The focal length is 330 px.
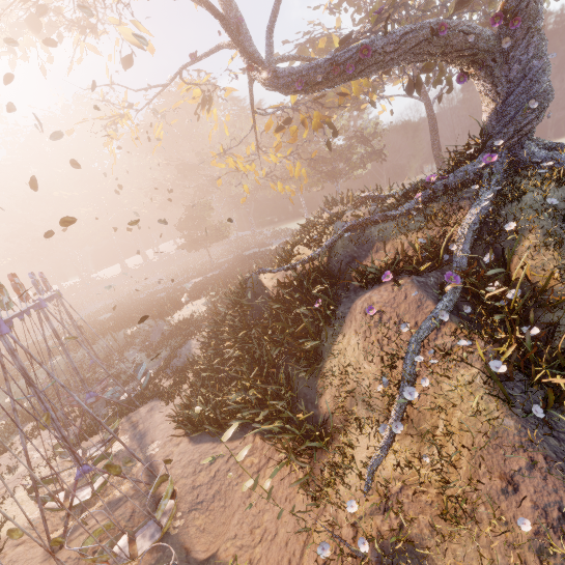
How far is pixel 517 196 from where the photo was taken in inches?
374

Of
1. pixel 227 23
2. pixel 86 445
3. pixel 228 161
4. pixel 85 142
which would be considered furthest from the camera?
pixel 85 142

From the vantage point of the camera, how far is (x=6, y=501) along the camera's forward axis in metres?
11.3

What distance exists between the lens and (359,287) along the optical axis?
431 inches

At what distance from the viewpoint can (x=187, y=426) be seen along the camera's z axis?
11.5 metres

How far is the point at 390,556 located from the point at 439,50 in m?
13.5

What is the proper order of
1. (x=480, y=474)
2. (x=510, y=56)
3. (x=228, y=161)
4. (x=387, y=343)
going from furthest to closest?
1. (x=228, y=161)
2. (x=510, y=56)
3. (x=387, y=343)
4. (x=480, y=474)

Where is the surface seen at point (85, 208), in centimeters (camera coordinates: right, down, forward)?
(-3837, -1416, 6393)

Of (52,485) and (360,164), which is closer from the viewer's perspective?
(52,485)

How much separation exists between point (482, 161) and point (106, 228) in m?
72.4

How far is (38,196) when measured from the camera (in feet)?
181

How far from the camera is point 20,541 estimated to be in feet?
30.4

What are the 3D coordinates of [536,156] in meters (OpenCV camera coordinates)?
(7.68, -3.80, 10.46)

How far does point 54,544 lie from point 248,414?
5747mm

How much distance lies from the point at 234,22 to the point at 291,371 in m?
14.4

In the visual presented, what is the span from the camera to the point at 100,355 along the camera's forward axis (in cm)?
2521

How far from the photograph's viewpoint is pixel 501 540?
485 cm

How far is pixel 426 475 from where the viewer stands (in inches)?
241

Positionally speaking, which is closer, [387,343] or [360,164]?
[387,343]

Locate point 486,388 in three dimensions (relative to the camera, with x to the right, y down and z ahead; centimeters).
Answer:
(361, 189, 593)

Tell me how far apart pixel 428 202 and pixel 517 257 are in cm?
450

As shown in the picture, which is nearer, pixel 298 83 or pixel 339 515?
pixel 339 515

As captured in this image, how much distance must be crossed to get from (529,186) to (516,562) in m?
8.66
